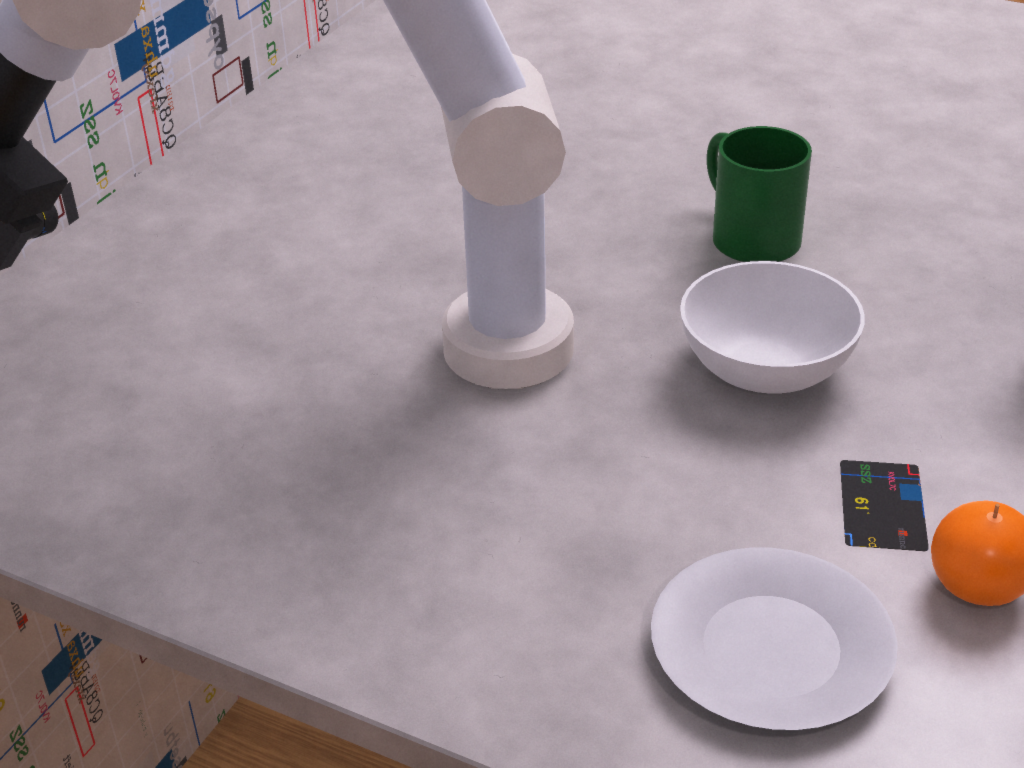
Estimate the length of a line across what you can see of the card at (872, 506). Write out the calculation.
Actual span: about 5.4 cm
Edges: (843, 508), (922, 503)
Span in pixels = sqrt((922 - 843)^2 + (508 - 503)^2) = 79 px
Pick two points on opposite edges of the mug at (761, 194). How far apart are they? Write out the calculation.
Actual span: about 7.3 cm
Edges: (716, 194), (806, 194)
Span in pixels = 806 - 716 = 90 px
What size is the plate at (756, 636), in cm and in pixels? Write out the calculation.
Actual span: about 14.7 cm
Edges: (651, 621), (896, 656)
Span in pixels = sqrt((896 - 651)^2 + (656 - 621)^2) = 247 px
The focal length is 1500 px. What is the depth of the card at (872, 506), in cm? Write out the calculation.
Depth = focal length * actual span / span in pixels = 1500 * 5.4 / 79 = 102.5 cm
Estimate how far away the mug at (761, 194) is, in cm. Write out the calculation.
Depth = focal length * actual span / span in pixels = 1500 * 7.3 / 90 = 121.7 cm
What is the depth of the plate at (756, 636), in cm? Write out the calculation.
Depth = focal length * actual span / span in pixels = 1500 * 14.7 / 247 = 89.3 cm
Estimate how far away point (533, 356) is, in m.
1.11
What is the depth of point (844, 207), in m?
1.32
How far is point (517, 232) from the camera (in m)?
1.06
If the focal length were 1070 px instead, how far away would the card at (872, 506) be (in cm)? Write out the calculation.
Depth = focal length * actual span / span in pixels = 1070 * 5.4 / 79 = 73.1 cm
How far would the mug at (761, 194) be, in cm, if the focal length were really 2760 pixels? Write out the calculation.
Depth = focal length * actual span / span in pixels = 2760 * 7.3 / 90 = 223.9 cm
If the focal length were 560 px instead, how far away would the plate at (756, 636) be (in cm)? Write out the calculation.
Depth = focal length * actual span / span in pixels = 560 * 14.7 / 247 = 33.3 cm
